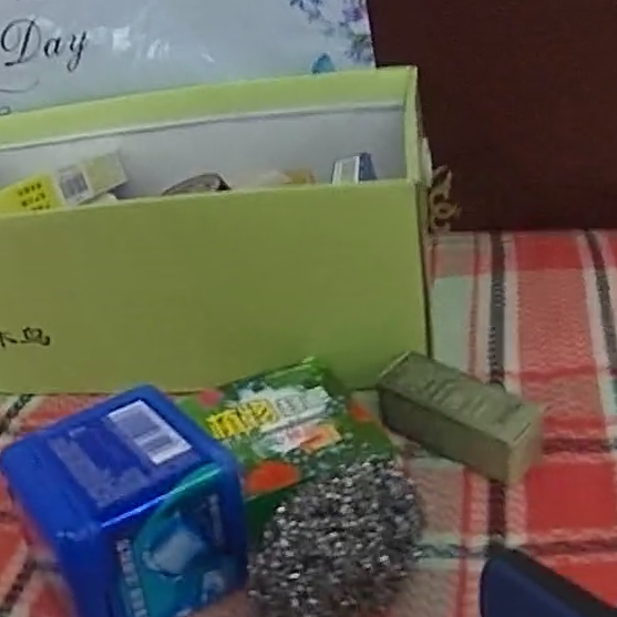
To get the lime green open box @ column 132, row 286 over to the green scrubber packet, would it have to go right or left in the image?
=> right
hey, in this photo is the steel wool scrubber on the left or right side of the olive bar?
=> left
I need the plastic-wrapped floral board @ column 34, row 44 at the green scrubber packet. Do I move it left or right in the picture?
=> right
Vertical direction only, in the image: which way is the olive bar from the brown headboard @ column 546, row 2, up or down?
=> down
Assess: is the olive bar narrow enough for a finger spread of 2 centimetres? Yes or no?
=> no
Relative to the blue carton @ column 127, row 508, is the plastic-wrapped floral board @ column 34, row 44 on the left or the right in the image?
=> left
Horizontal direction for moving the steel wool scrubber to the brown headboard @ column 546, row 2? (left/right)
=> right
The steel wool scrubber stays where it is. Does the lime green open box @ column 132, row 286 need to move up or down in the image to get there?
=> down
